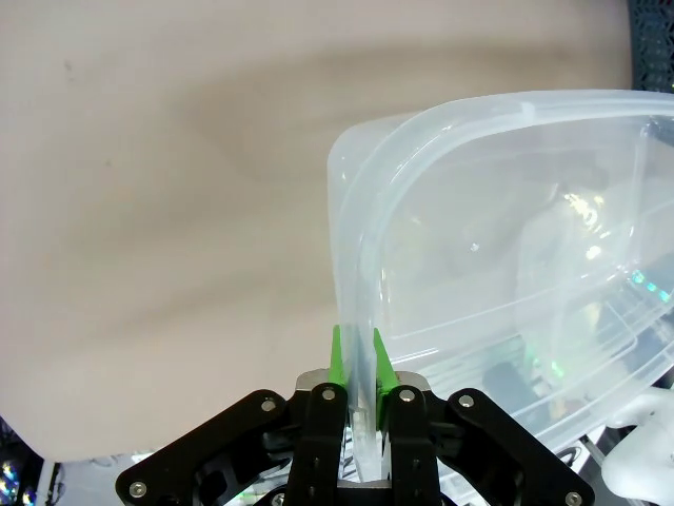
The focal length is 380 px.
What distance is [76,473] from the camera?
57.55 inches

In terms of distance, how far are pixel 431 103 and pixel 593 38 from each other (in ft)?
0.774

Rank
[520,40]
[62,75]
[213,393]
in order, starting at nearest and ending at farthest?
[62,75] → [520,40] → [213,393]

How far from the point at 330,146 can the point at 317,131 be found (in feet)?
0.054

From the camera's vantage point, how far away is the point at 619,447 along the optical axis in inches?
18.87

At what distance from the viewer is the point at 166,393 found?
37.9 centimetres

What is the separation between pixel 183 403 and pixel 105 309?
14.5 cm

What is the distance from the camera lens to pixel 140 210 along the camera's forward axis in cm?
28.8

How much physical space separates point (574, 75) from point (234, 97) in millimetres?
351

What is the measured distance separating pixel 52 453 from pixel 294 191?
504mm

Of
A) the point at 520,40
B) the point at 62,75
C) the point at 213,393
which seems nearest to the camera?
the point at 62,75

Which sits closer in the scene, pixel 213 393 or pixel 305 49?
pixel 305 49

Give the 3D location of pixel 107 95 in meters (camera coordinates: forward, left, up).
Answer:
(0.240, 0.178, 0.126)

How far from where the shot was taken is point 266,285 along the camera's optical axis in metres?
0.349

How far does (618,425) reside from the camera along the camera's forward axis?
54.2 cm

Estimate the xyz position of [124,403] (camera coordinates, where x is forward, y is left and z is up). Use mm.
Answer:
(371, 245, -166)

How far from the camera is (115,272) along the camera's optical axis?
0.305m

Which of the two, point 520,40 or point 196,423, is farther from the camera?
point 196,423

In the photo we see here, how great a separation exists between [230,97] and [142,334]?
0.238 metres

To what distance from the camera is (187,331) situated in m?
0.350

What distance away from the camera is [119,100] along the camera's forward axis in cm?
24.5

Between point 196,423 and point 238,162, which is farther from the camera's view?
point 196,423

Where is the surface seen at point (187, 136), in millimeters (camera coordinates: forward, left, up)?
(274, 117, 95)
